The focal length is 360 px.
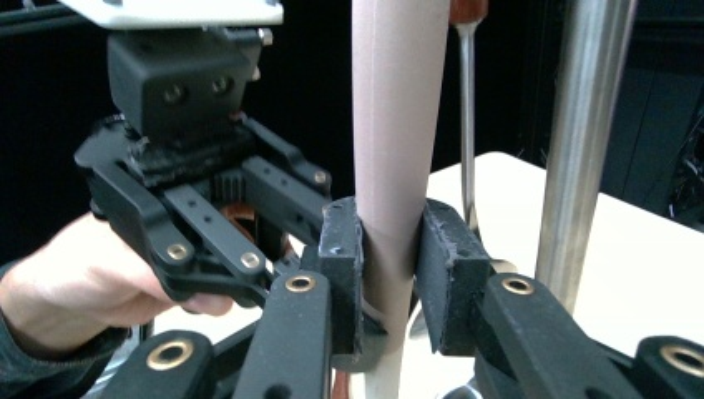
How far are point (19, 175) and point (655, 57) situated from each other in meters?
1.73

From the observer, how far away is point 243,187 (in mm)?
163

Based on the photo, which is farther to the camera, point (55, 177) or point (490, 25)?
point (490, 25)

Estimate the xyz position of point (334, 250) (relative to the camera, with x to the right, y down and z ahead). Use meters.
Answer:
(-0.003, 0.011, 0.075)

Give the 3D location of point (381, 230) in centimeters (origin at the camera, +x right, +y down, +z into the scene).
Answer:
(0.7, 0.7, 8.7)

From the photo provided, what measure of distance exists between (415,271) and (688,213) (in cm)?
168.4

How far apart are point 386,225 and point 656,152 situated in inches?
55.76

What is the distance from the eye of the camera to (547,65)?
124.9 centimetres

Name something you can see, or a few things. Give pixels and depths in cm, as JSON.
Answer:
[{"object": "steel pole", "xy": [581, 150], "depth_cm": 12.2}]

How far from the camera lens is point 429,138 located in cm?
7.6

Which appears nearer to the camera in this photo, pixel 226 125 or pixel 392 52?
pixel 392 52

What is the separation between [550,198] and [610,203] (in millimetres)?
432

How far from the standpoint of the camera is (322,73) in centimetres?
110.3

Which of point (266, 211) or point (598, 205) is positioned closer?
point (266, 211)

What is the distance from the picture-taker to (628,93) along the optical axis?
1.12m

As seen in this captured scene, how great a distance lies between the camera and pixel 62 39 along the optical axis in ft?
2.65

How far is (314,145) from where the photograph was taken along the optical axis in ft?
3.91

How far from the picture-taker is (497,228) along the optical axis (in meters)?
0.47
